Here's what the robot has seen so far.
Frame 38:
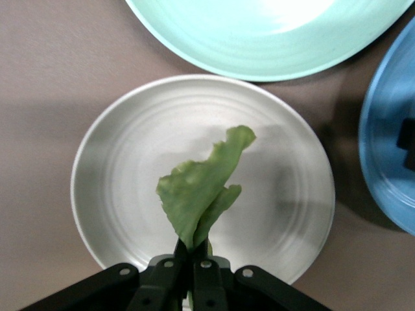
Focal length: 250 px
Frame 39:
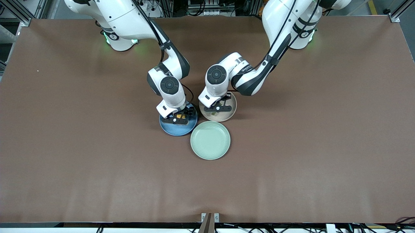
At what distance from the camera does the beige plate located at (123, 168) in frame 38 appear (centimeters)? 20.2
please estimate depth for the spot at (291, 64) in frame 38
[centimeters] 16.2
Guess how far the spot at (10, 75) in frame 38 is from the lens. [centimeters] 19.2
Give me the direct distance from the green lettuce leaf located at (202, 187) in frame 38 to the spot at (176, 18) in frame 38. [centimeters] 10.9
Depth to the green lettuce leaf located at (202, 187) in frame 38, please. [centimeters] 14.1
